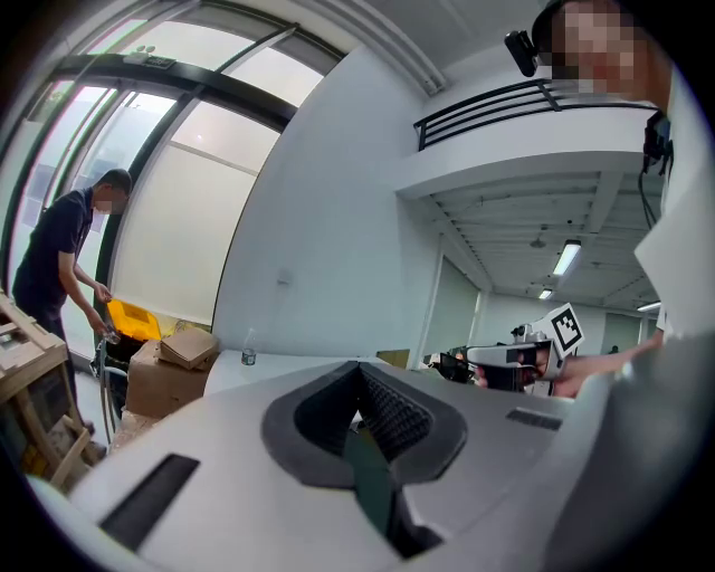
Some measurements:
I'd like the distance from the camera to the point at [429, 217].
1.95 m
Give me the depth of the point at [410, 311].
1.89 m
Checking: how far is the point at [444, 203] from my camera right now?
1.90 m
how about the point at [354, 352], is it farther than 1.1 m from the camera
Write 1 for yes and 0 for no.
1
